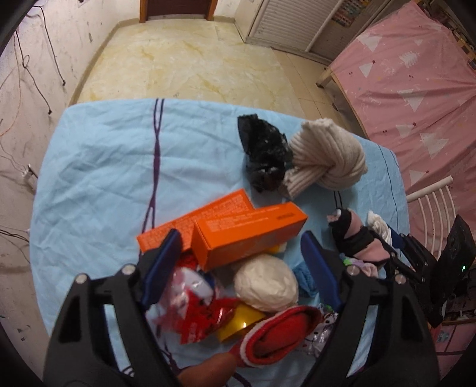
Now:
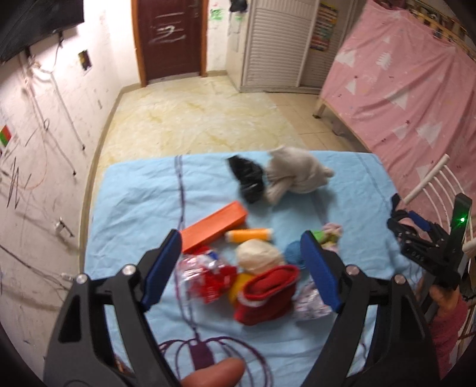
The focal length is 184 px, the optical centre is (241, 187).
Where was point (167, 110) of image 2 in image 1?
[162, 48]
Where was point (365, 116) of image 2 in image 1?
[372, 102]
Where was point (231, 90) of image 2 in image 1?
[235, 38]
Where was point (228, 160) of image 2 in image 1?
[237, 119]
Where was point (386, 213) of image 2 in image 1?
[395, 225]
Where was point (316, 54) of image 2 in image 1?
[336, 27]
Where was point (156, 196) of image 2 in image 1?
[118, 161]
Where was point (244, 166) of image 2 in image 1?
[263, 136]
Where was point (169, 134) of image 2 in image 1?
[158, 73]
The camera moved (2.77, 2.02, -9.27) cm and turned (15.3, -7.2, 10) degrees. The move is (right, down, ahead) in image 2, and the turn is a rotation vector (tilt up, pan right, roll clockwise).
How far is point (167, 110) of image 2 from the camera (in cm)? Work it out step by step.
Match in image 1: (162, 48)
Lens distortion: too large to triangulate
Depth by eye ~ 161.9 cm
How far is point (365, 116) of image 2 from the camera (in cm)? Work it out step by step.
Match in image 1: (372, 102)
Lens distortion: too large to triangulate
Depth by eye ~ 118.3 cm
